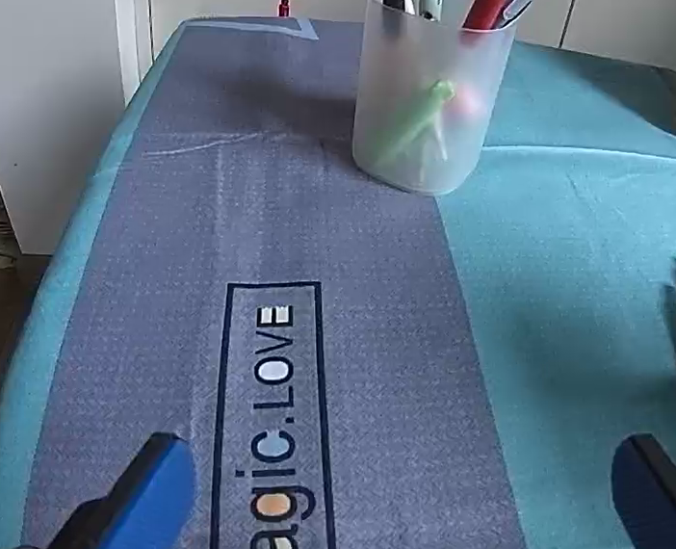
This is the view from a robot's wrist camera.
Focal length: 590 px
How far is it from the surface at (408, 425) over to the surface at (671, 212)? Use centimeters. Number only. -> 22.5
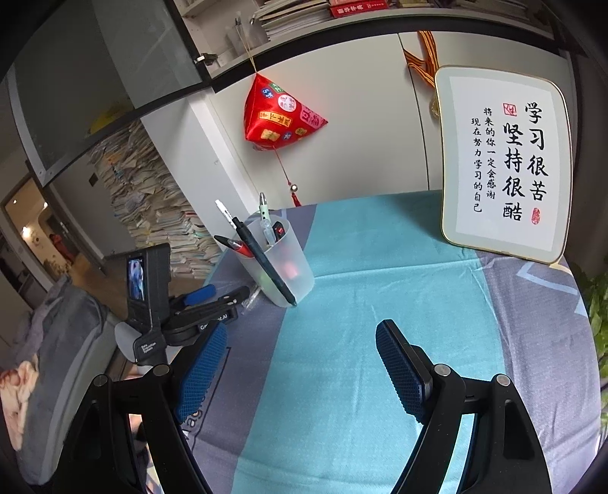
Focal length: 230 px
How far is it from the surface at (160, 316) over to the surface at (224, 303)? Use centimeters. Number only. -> 7.6
